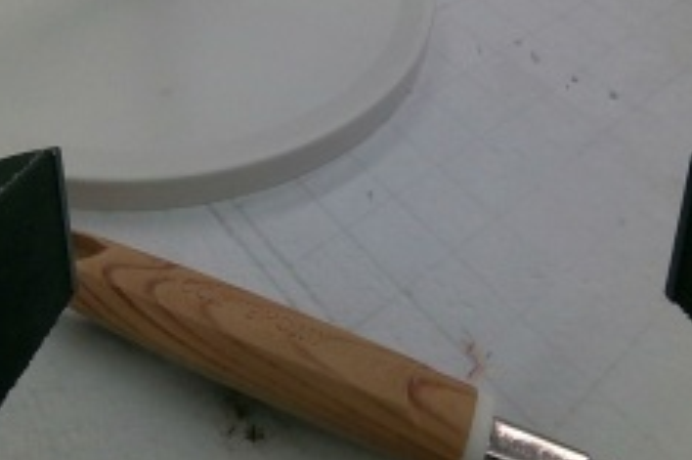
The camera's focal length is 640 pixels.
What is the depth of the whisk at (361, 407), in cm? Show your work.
Real size ≈ 2.0 cm
Opposite edges: (348, 439), (387, 350)
Size in the image = √((387 − 348)² + (439 − 350)²) = 97 px
Depth = focal length × real size / size in the image = 640 × 2.0 / 97 = 13.2 cm
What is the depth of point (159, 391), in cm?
14.5
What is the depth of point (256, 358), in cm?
13.5
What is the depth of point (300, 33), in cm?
21.9
